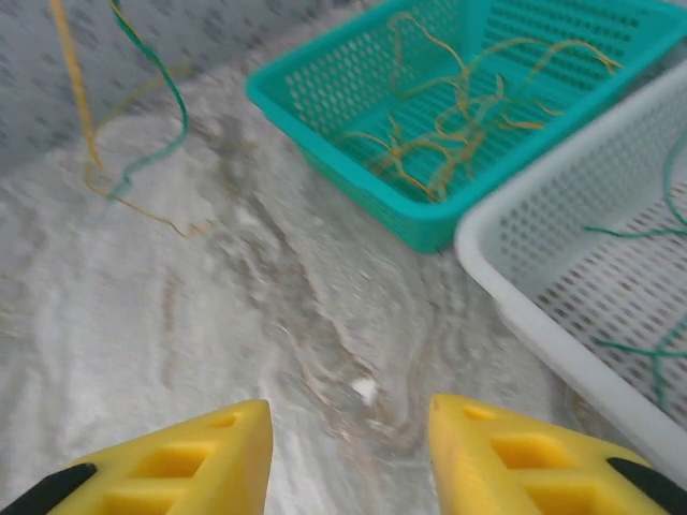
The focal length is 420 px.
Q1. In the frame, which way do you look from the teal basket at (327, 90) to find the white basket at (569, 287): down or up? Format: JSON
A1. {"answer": "down"}

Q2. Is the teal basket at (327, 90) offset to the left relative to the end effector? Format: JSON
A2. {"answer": true}

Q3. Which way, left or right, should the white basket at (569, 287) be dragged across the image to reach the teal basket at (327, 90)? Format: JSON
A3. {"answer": "left"}

